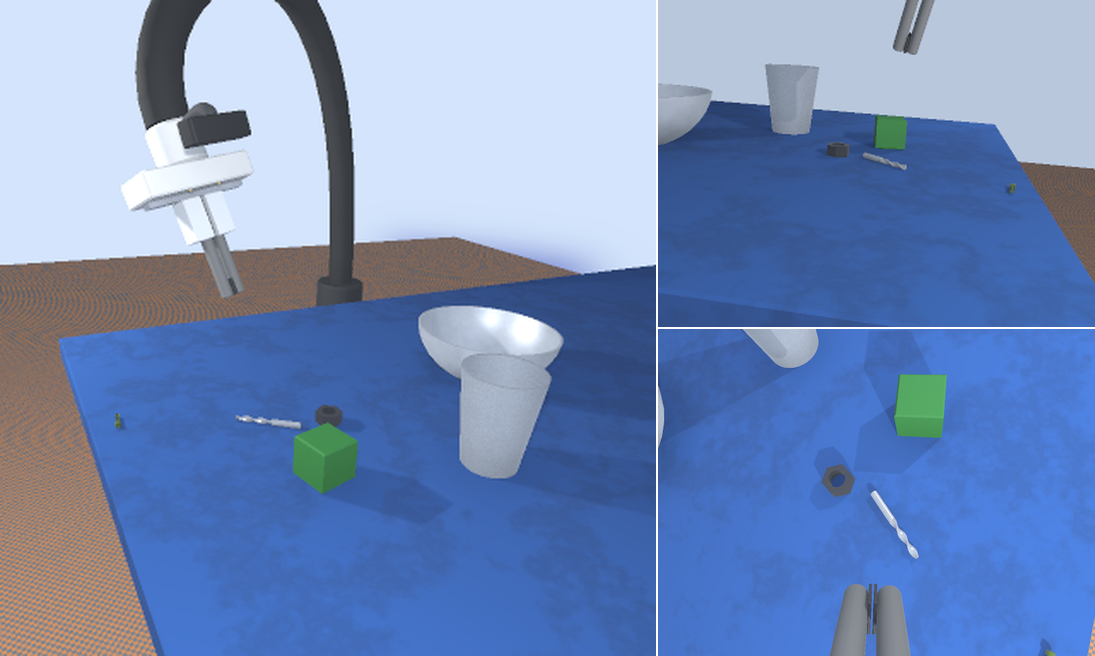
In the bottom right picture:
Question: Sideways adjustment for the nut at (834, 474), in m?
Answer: left: 0.039 m

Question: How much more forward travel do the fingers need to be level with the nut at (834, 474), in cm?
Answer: 16.3 cm

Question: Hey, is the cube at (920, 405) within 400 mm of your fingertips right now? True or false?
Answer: true

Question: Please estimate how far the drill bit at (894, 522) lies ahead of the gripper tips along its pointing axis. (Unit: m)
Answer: 0.139 m

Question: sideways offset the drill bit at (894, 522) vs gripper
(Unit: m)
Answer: right: 0.016 m

